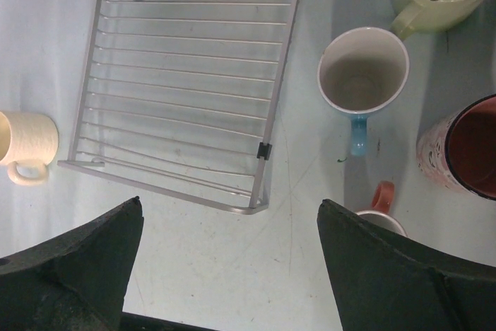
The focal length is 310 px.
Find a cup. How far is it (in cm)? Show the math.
Pixel: (17, 134)
Edge pixels: (13, 181), (19, 112)
Span in pixels = sqrt((19 - 13)^2 + (181 - 112)^2) = 69 px
True span: about 11.5 cm
Distance = focal length * true span / span in pixels = 310 * 11.5 / 69 = 51.7 cm
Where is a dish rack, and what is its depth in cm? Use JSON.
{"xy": [187, 56], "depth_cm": 46.6}
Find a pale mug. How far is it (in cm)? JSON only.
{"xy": [424, 15], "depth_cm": 30.3}
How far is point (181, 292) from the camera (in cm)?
47.4
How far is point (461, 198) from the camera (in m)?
0.346
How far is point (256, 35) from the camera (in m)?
0.428
